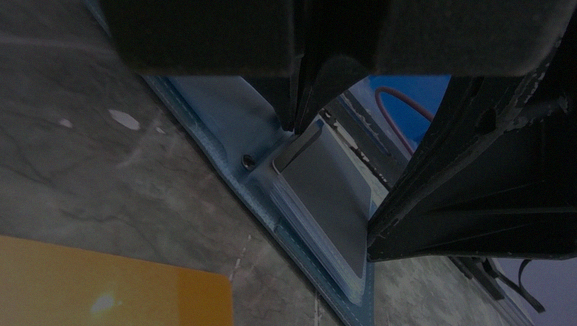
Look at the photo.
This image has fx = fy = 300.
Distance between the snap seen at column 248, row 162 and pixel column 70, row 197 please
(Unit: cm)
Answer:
~5.8 centimetres.
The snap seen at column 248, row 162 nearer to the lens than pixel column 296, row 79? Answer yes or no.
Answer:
No.
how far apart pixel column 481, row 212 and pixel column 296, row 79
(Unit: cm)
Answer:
~9.3 centimetres.
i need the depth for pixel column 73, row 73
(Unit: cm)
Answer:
~7.7 centimetres.
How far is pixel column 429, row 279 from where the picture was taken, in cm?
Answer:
~21.2 centimetres.
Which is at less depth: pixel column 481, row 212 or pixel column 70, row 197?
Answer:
Pixel column 70, row 197.
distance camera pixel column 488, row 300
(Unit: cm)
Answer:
~33.1 centimetres.
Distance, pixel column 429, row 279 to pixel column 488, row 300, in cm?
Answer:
~18.8 centimetres.
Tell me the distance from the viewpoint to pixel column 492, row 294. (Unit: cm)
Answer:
~35.4 centimetres.
